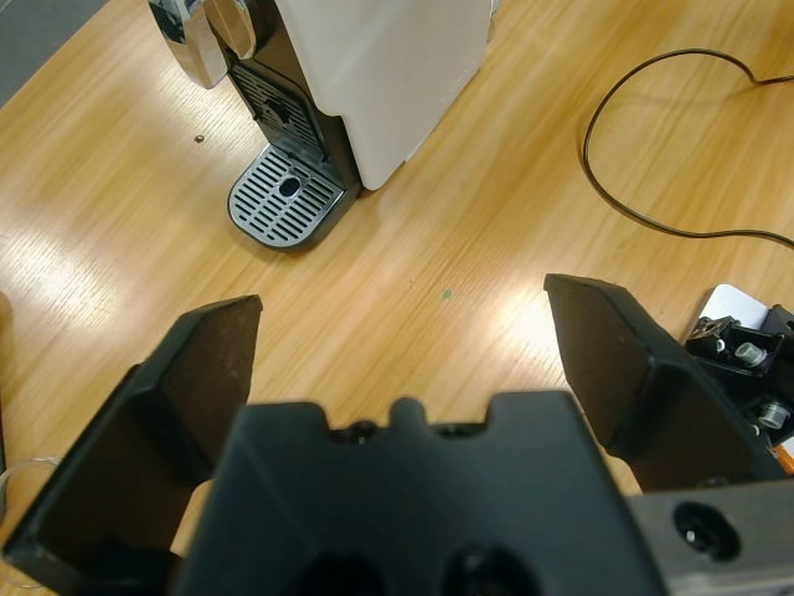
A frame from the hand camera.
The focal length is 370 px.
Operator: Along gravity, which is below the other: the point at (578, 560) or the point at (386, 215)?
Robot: The point at (386, 215).
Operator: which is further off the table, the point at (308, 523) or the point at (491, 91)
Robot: The point at (308, 523).
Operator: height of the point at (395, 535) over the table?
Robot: 0.246 metres.
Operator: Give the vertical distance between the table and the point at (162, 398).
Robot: 0.221 metres.
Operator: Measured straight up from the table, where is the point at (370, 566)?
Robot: 0.247 metres.
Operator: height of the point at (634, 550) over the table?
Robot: 0.247 metres.
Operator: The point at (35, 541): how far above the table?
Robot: 0.242 metres.
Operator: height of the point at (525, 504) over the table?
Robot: 0.244 metres.
